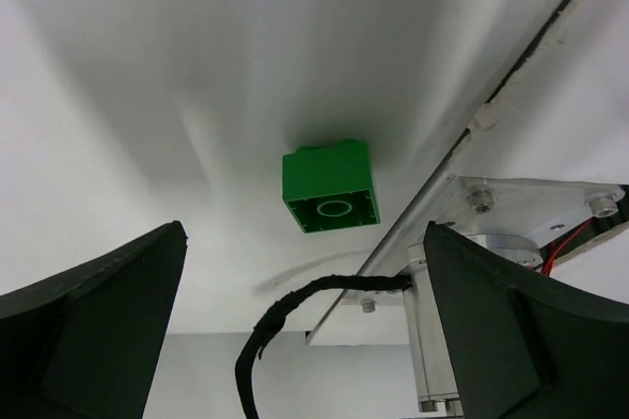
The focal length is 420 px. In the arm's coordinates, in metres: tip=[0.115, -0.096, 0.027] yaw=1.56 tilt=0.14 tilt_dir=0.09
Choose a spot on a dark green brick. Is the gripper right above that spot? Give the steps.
Dark green brick: pixel (331, 189)
Spot straight below the gripper: (303, 209)
Gap right in the image ~ 0.010 m
Gap up in the image ~ 0.013 m
Image right, in the arm's axes = (cos(yaw), sin(yaw)) = (cos(1.56), sin(1.56)) = (0.011, 1.000)
Image up, in the arm's axes = (-sin(yaw), cos(yaw)) = (-1.000, 0.011)
Move = gap right * image right + gap up * image up = 0.010 * (0.011, 1.000) + 0.013 * (-1.000, 0.011) = (-0.013, 0.010) m
New position = tip + move = (0.115, -0.096) + (-0.013, 0.010) = (0.102, -0.086) m
Distance to move = sqrt((-0.013)**2 + 0.010**2) = 0.016 m
Lined up (within 0.02 m)? 0.016 < 0.02, so yes
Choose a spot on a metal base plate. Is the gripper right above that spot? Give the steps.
Metal base plate: pixel (532, 210)
Spot straight below the gripper: (303, 209)
Gap right in the image ~ 0.093 m
Gap up in the image ~ -0.016 m
Image right, in the arm's axes = (cos(yaw), sin(yaw)) = (cos(1.56), sin(1.56)) = (0.011, 1.000)
Image up, in the arm's axes = (-sin(yaw), cos(yaw)) = (-1.000, 0.011)
Move = gap right * image right + gap up * image up = 0.093 * (0.011, 1.000) + (-0.016) * (-1.000, 0.011) = (0.017, 0.093) m
New position = tip + move = (0.115, -0.096) + (0.017, 0.093) = (0.132, -0.003) m
Distance to move = sqrt(0.017**2 + 0.093**2) = 0.095 m
Lined up (within 0.02 m)? 0.095 >= 0.02, so no
